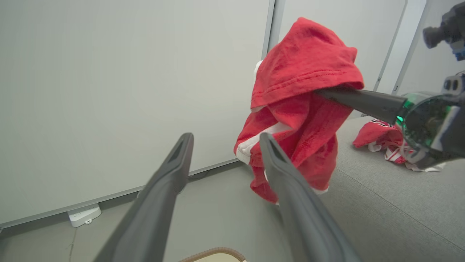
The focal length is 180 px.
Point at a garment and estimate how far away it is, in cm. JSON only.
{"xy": [307, 64], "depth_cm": 16.6}
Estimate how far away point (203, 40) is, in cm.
59.2
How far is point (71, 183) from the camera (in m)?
0.551
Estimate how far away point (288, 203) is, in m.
0.061
